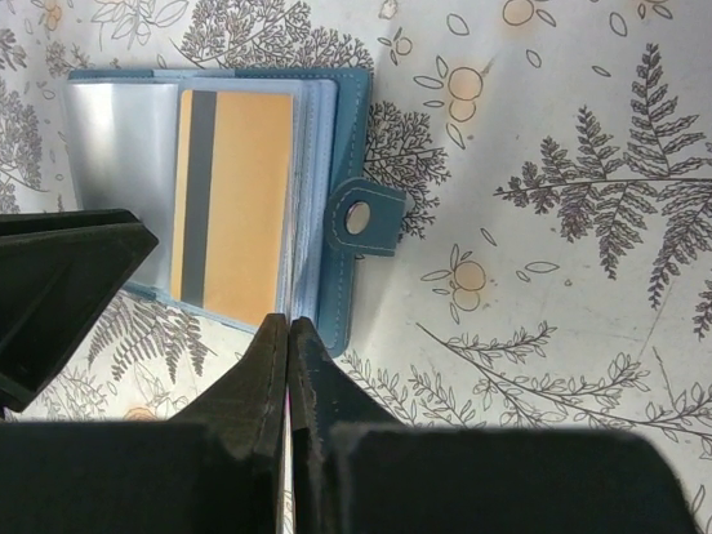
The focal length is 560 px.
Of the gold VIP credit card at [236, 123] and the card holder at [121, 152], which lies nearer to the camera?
The gold VIP credit card

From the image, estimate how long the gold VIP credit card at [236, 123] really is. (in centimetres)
8.5 centimetres

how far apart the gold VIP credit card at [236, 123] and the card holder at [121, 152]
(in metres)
0.070 metres

